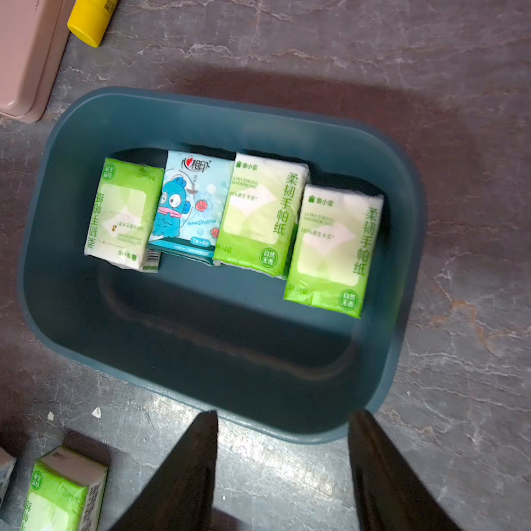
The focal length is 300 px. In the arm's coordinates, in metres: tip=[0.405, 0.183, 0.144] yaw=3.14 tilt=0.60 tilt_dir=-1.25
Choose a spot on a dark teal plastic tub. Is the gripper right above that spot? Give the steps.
Dark teal plastic tub: pixel (197, 332)
Going straight down, the gripper lands at: (318, 353)
Error right in the image ≈ -0.095 m
Error up in the image ≈ 0.012 m
Image right, in the arm's axes = (cos(yaw), sin(yaw)) = (cos(3.14), sin(3.14)) = (-1.000, 0.002)
Image up, in the arm's axes = (-sin(yaw), cos(yaw)) = (-0.002, -1.000)
Move = error right · image right + error up · image up = -0.095 · (-1.000, 0.002) + 0.012 · (-0.002, -1.000) = (0.095, -0.012) m
Goal = tip + move = (0.405, 0.183) + (0.095, -0.012) = (0.500, 0.171) m
Length of the move = √(0.095² + (-0.012)²) = 0.096 m
Lined up (within 0.02 m)? 0.096 ≥ 0.02, so no
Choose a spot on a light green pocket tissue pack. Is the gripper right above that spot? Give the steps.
Light green pocket tissue pack: pixel (339, 218)
Going straight down, the gripper lands at: (318, 353)
Error right in the image ≈ 0.018 m
Error up in the image ≈ 0.086 m
Image right, in the arm's axes = (cos(yaw), sin(yaw)) = (cos(3.14), sin(3.14)) = (-1.000, 0.002)
Image up, in the arm's axes = (-sin(yaw), cos(yaw)) = (-0.002, -1.000)
Move = error right · image right + error up · image up = 0.018 · (-1.000, 0.002) + 0.086 · (-0.002, -1.000) = (-0.018, -0.086) m
Goal = tip + move = (0.405, 0.183) + (-0.018, -0.086) = (0.387, 0.097) m
Length of the move = √((-0.018)² + (-0.086)²) = 0.088 m
Lined up (within 0.02 m)? 0.088 ≥ 0.02, so no
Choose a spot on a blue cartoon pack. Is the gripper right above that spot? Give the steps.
Blue cartoon pack: pixel (197, 178)
Going straight down, the gripper lands at: (318, 353)
Error right in the image ≈ -0.082 m
Error up in the image ≈ 0.118 m
Image right, in the arm's axes = (cos(yaw), sin(yaw)) = (cos(3.14), sin(3.14)) = (-1.000, 0.002)
Image up, in the arm's axes = (-sin(yaw), cos(yaw)) = (-0.002, -1.000)
Move = error right · image right + error up · image up = -0.082 · (-1.000, 0.002) + 0.118 · (-0.002, -1.000) = (0.082, -0.118) m
Goal = tip + move = (0.405, 0.183) + (0.082, -0.118) = (0.487, 0.065) m
Length of the move = √(0.082² + (-0.118)²) = 0.144 m
Lined up (within 0.02 m)? 0.144 ≥ 0.02, so no
